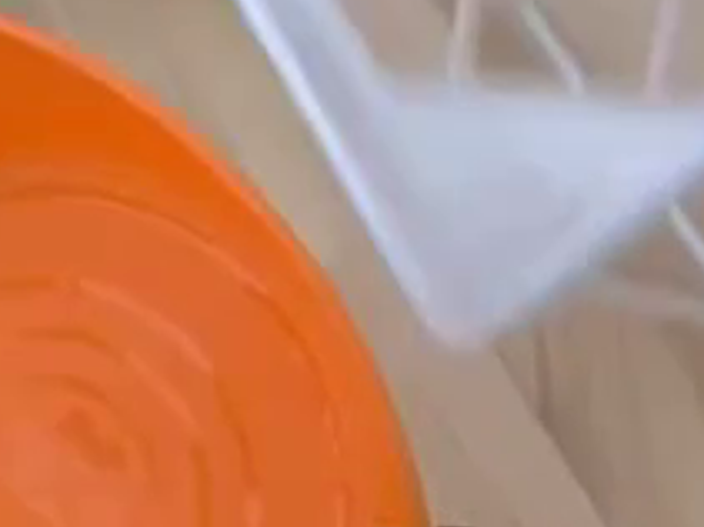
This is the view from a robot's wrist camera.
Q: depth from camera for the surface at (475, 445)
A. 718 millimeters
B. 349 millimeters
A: B.
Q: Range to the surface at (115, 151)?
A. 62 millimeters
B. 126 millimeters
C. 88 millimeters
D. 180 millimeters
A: B.
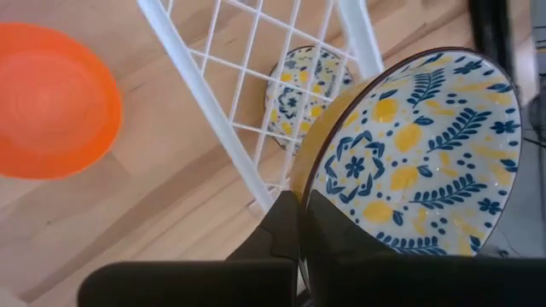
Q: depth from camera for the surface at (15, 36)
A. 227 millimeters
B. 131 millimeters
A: A.
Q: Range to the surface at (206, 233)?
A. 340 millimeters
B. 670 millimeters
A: A.
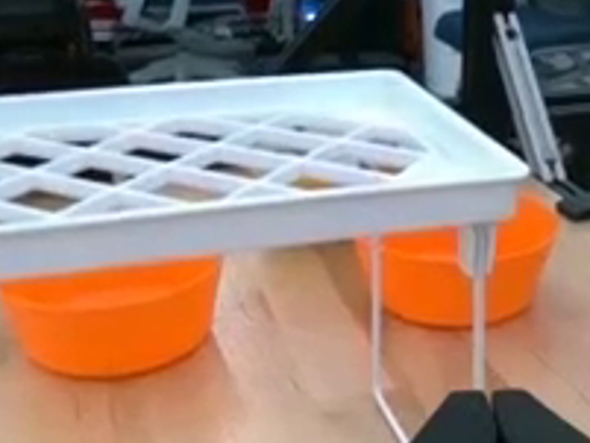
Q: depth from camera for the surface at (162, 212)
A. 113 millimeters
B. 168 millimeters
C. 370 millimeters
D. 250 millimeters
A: D.
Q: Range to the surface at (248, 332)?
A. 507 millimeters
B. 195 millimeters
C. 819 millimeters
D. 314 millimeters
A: A.
